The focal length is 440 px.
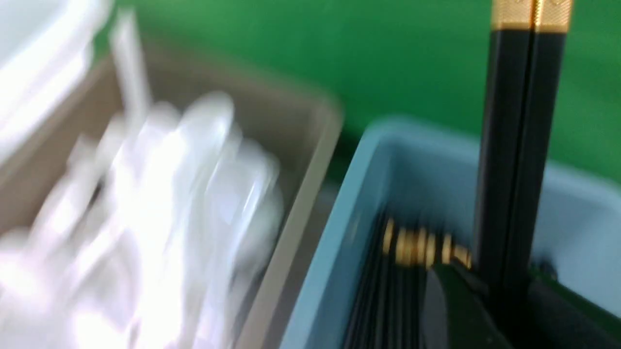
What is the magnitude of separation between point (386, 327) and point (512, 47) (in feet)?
1.024

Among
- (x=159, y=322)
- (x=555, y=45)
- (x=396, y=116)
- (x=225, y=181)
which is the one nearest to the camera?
(x=555, y=45)

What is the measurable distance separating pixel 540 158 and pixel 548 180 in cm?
29.0

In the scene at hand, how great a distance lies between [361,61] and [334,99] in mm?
47

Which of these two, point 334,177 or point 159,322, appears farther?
point 334,177

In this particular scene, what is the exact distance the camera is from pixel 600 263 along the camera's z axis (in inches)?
13.35

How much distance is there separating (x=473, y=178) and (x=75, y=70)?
0.345 m

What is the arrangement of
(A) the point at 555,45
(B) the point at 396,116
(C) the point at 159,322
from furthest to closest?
(B) the point at 396,116
(C) the point at 159,322
(A) the point at 555,45

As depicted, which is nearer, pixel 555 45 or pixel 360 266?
pixel 555 45

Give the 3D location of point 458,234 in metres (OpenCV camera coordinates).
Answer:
(0.129, 0.049, 0.412)

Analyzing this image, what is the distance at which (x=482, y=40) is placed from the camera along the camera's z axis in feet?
0.994

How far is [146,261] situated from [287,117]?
6.91 inches

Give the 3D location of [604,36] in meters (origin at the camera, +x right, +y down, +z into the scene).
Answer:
(0.179, -0.092, 0.277)

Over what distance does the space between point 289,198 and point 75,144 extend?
189 mm

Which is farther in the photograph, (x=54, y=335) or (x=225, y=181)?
(x=225, y=181)

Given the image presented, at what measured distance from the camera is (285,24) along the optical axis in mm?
355

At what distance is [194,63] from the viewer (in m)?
0.397

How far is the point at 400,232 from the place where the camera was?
16.11 inches

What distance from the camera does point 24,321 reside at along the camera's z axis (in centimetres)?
27.2

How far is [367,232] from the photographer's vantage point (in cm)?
40.2

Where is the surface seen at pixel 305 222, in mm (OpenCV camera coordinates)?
(-10, 29, 315)

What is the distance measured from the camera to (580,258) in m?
0.365

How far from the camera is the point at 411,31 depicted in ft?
1.044
